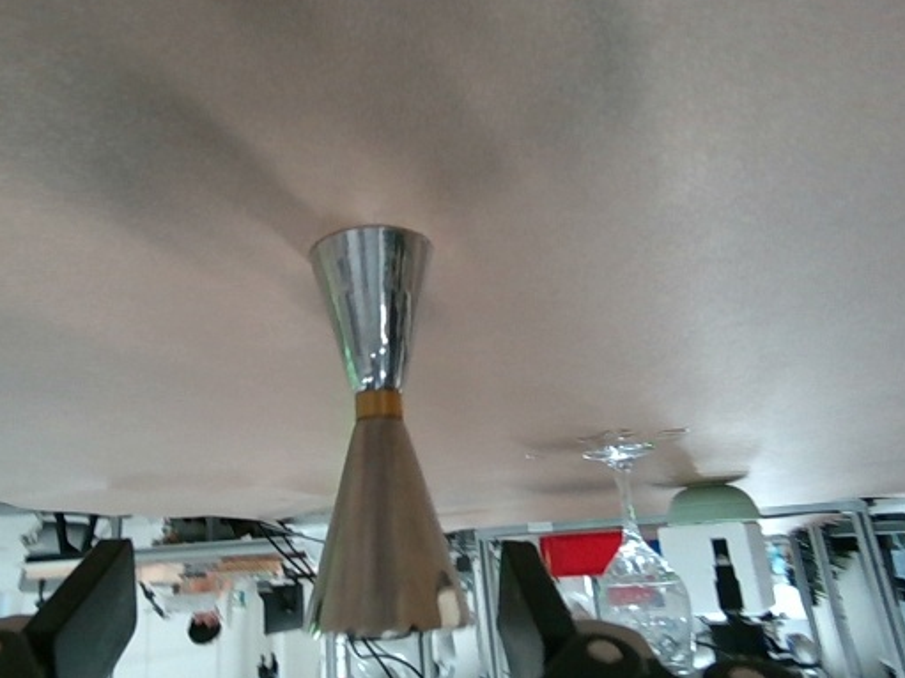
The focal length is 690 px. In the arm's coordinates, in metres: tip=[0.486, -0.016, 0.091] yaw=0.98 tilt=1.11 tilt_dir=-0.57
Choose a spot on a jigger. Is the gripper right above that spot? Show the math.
Jigger: pixel (379, 427)
Spot straight below the gripper: (302, 219)
Error right in the picture ≈ 0.019 m
Error up in the picture ≈ -0.021 m
Picture right, in the arm's axes = (cos(yaw), sin(yaw)) = (cos(0.98), sin(0.98)) = (0.557, 0.830)
Picture up, in the arm's axes = (-sin(yaw), cos(yaw)) = (-0.830, 0.557)
Move = error right × picture right + error up × picture up = 0.019 × (0.557, 0.830) + (-0.021) × (-0.830, 0.557) = (0.028, 0.004) m
Goal = tip + move = (0.486, -0.016) + (0.028, 0.004) = (0.514, -0.012) m
Length of the move = √(0.028² + 0.004²) = 0.028 m
Lined up (within 0.02 m)? 0.028 ≥ 0.02, so no
